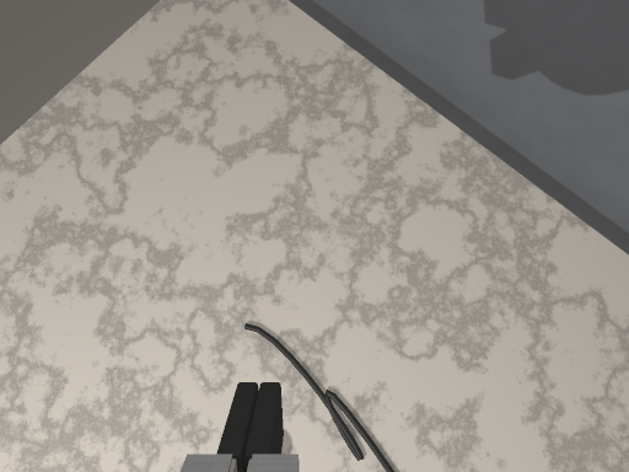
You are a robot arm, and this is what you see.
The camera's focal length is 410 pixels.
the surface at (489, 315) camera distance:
17 inches.
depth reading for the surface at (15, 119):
57 inches.
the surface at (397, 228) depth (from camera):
18 inches.
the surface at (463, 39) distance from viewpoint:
16 inches.
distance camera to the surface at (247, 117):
19 inches.
